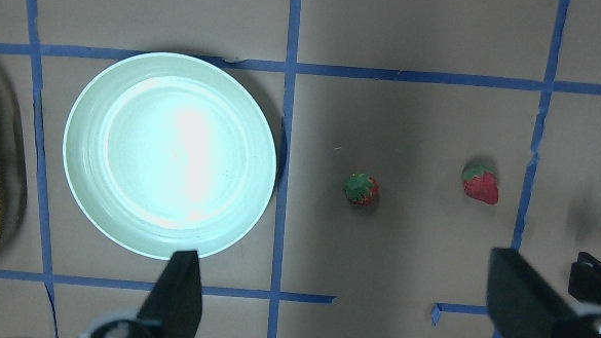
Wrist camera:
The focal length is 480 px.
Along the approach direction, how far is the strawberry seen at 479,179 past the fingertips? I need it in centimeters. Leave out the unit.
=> 27.6
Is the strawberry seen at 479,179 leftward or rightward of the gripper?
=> right
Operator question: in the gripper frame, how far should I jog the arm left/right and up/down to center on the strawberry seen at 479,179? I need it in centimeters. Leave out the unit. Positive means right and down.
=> 13.7, 4.8
